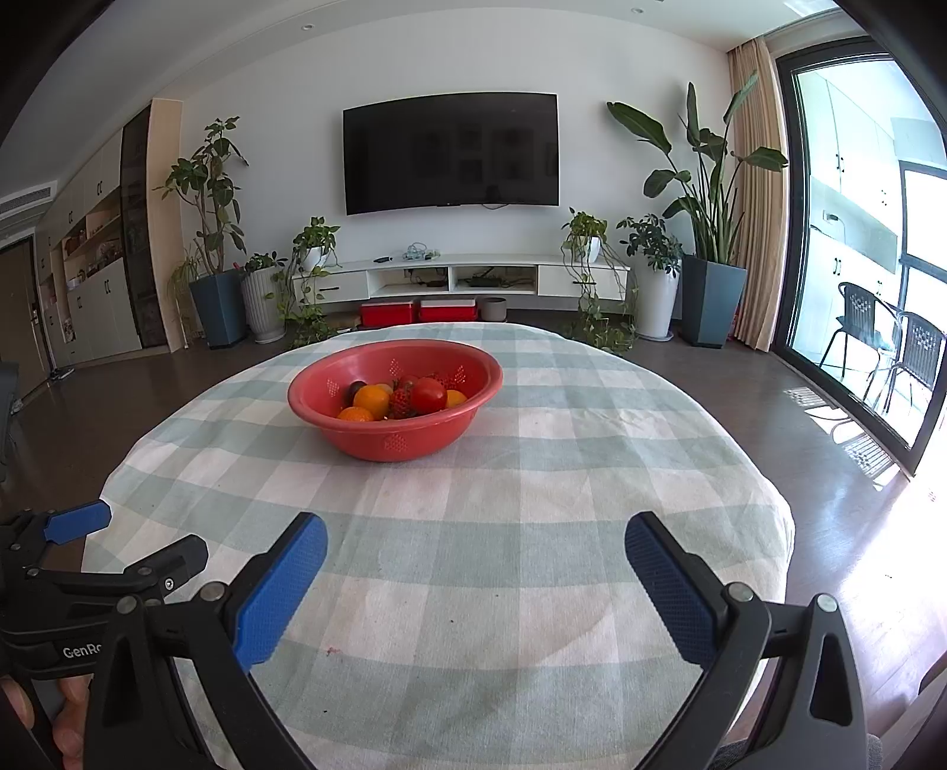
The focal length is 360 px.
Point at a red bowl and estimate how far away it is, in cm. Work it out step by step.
Position in the image: (409, 442)
Edge pixels: (291, 409), (497, 392)
Apparent span = sqrt((497 - 291)^2 + (409 - 392)^2) = 207 px
Physical span: about 16.4 cm
Depth = focal length * physical span / apparent span = 360 * 16.4 / 207 = 28.5 cm
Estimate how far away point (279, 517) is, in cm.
23.9
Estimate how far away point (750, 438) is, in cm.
112.9
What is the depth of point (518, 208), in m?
2.015
